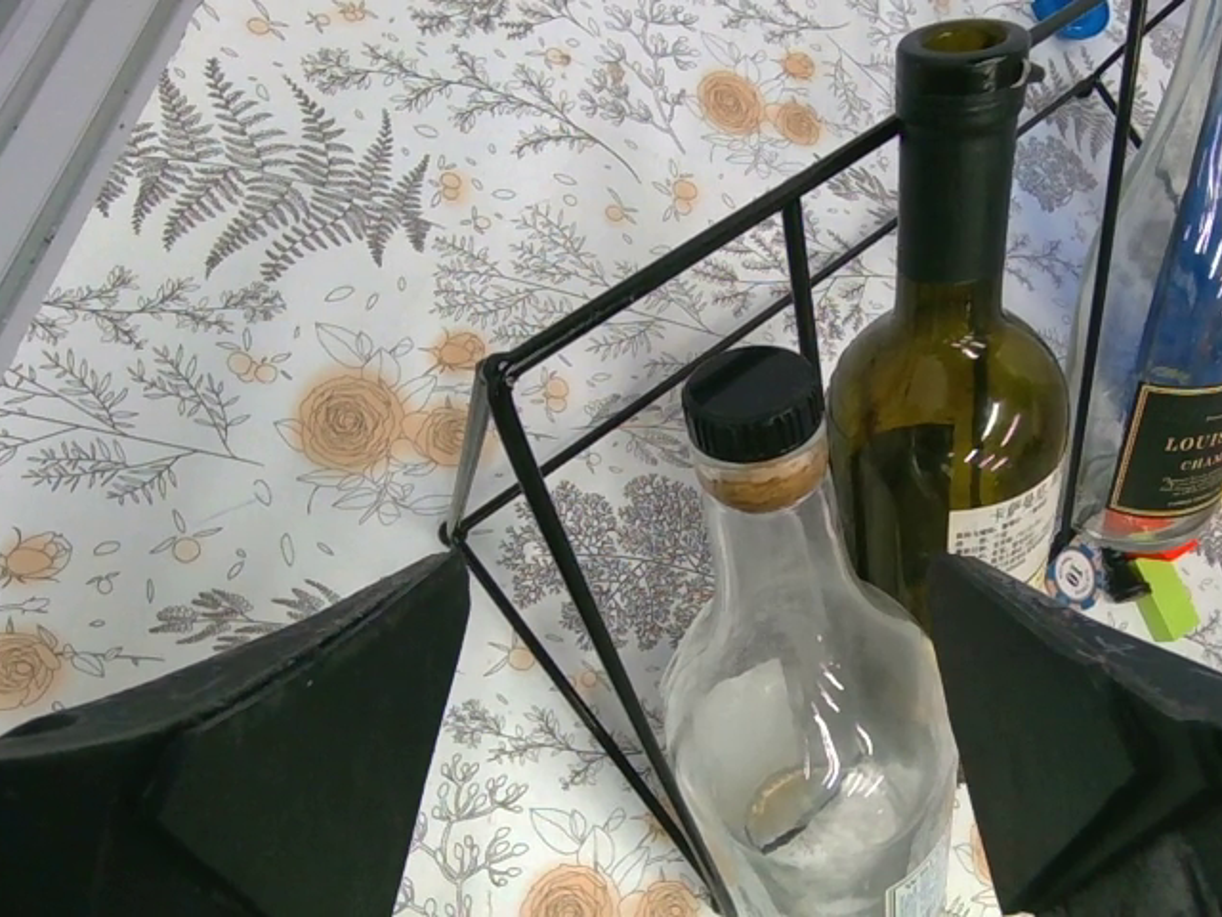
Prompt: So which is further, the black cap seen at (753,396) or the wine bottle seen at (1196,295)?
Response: The wine bottle, it's more distant.

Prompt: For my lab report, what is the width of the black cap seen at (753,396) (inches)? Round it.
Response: 1 in

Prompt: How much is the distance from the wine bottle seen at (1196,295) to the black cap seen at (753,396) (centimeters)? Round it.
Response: 26 cm or so.

